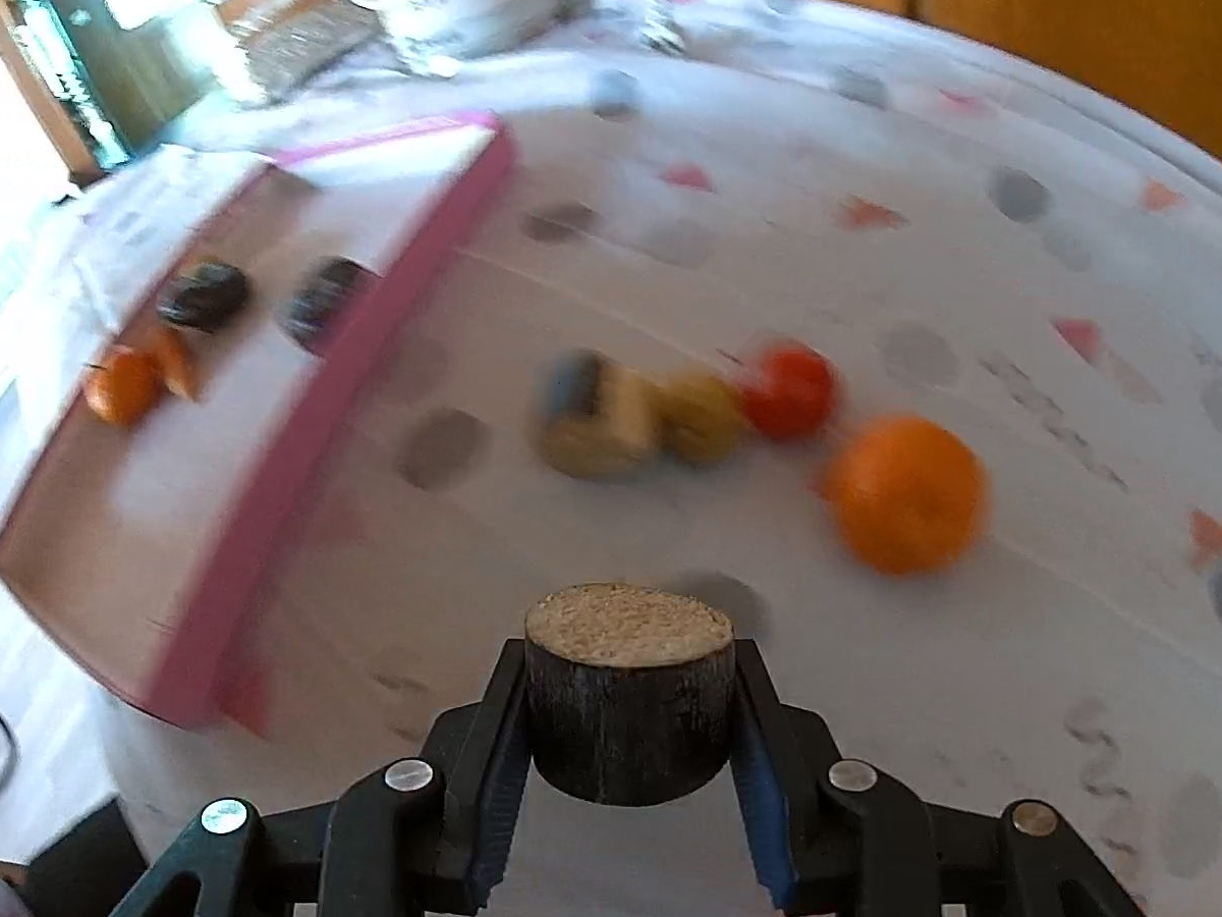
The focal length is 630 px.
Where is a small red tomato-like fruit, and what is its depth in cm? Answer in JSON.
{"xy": [785, 391], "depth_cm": 17.4}
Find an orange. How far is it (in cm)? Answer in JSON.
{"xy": [904, 492], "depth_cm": 14.0}
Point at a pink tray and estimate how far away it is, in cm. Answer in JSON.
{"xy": [134, 543], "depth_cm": 20.2}
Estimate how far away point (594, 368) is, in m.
0.17
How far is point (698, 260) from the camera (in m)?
0.23
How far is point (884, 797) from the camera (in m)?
0.07
